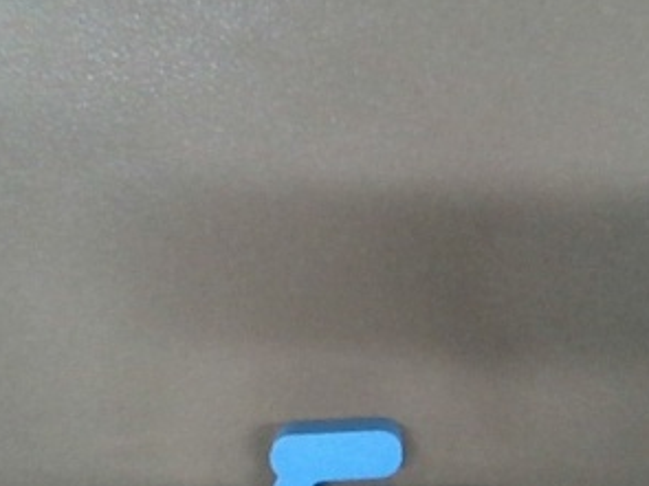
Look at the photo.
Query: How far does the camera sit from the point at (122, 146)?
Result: 15.8 centimeters
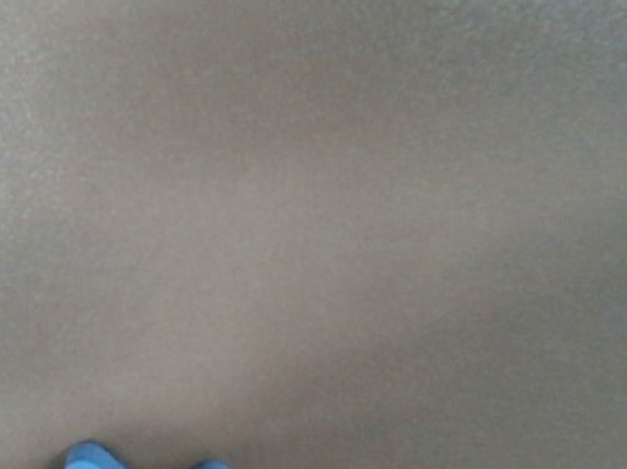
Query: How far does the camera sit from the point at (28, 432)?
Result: 14.7 centimeters
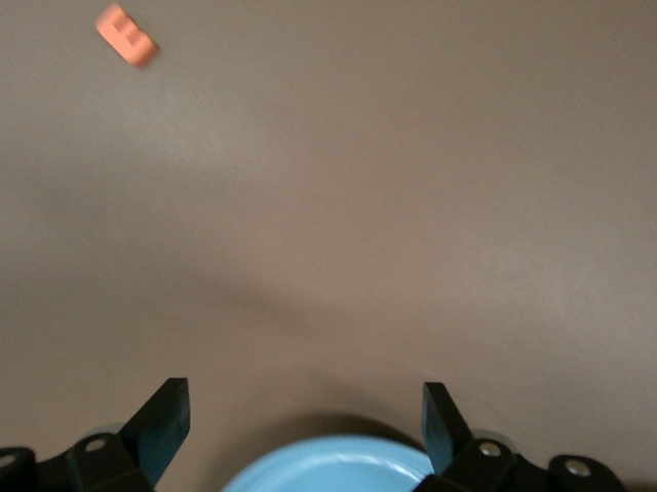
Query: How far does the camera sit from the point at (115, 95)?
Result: 25.4 centimeters
